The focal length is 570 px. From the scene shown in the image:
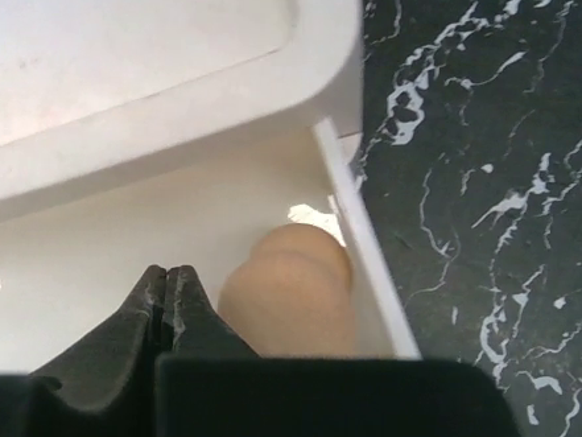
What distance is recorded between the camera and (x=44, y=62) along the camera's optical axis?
0.538 feet

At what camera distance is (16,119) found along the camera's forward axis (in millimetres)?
163

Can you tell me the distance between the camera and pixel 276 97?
144mm

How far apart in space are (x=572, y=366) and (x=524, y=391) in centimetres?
3.0

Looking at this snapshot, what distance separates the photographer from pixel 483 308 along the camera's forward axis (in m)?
0.374

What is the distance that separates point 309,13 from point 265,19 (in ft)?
0.058

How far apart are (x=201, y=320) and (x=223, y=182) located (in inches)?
5.36

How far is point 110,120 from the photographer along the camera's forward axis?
149 millimetres

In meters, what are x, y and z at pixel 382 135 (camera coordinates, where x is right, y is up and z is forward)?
(0.059, 0.056, 0.396)

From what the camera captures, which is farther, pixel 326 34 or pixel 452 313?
pixel 452 313

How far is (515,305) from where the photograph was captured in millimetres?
372

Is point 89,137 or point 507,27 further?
point 507,27

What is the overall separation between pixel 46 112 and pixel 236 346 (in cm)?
10.9

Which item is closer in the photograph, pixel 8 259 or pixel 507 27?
pixel 8 259

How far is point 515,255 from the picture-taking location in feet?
1.235

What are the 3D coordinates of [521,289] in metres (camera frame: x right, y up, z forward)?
(0.137, -0.043, 0.373)

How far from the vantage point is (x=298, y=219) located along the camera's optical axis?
0.760ft
